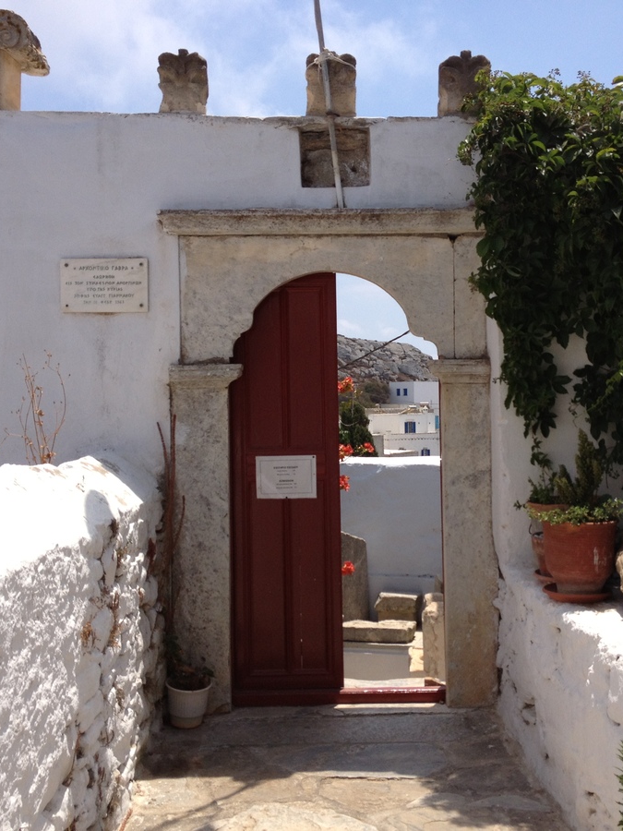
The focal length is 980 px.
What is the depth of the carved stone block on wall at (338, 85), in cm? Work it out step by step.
Edge pixels: (325, 49), (325, 115)
Real size ≈ 35.4 cm
Size in the image = 115 - 49 = 66 px
Depth = focal length × real size / size in the image = 980 × 35.4 / 66 = 525.6 cm
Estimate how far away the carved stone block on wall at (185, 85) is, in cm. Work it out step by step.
Edge pixels: (182, 48), (182, 112)
Real size ≈ 34.7 cm
Size in the image = 112 - 48 = 64 px
Depth = focal length × real size / size in the image = 980 × 34.7 / 64 = 531.3 cm
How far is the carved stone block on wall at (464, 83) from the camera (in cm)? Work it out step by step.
Edge pixels: (479, 55), (437, 115)
Real size ≈ 39.4 cm
Size in the image = √((479 - 437)² + (115 - 55)²) = 73 px
Depth = focal length × real size / size in the image = 980 × 39.4 / 73 = 528.9 cm
